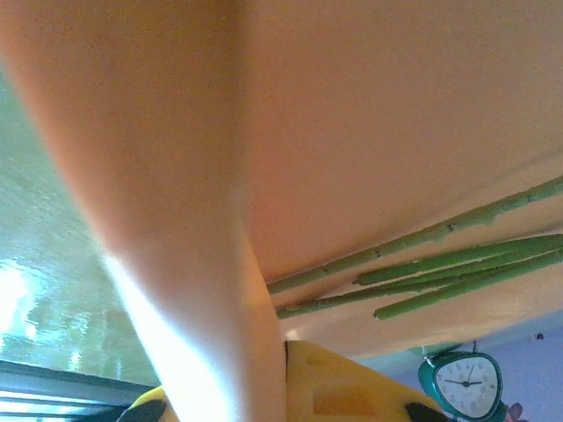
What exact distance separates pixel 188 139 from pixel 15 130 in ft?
0.112

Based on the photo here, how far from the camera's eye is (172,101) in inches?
3.09

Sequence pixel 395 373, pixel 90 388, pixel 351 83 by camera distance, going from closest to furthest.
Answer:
pixel 351 83 < pixel 90 388 < pixel 395 373

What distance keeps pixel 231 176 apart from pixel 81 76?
0.042 meters

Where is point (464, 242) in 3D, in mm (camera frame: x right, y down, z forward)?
(87, 15, 180)

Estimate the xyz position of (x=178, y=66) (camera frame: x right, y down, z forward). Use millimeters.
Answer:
(-20, -27, 73)

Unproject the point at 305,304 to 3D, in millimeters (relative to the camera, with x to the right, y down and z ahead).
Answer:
(12, 47, 192)

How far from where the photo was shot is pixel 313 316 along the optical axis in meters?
0.219

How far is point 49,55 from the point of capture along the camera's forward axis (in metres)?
0.065

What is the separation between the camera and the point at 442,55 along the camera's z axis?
3.35 inches

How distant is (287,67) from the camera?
78 millimetres

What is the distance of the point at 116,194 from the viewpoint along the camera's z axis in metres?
0.094

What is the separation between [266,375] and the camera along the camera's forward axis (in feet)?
0.235

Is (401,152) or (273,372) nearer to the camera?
(273,372)

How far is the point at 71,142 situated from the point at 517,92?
0.361 feet

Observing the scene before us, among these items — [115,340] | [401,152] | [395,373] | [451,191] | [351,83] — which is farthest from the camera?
[395,373]

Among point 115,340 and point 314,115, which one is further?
point 115,340

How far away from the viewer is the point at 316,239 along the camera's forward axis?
5.58 inches

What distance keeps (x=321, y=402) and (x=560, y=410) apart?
71.6 cm

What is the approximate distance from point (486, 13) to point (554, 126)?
59mm

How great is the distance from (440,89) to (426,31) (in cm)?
1.9

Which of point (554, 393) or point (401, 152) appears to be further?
point (554, 393)

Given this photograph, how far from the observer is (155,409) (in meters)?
0.061
